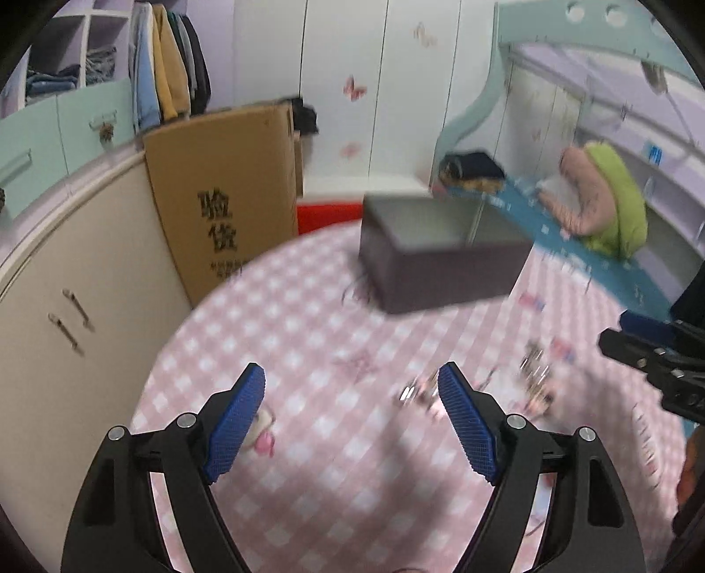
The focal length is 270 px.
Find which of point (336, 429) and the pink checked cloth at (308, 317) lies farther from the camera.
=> the pink checked cloth at (308, 317)
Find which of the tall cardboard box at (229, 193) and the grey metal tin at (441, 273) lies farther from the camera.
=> the tall cardboard box
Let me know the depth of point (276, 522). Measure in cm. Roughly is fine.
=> 11 centimetres
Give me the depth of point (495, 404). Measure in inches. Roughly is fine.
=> 3 inches
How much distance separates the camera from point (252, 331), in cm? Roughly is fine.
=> 21 centimetres
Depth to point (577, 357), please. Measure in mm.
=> 192 millimetres
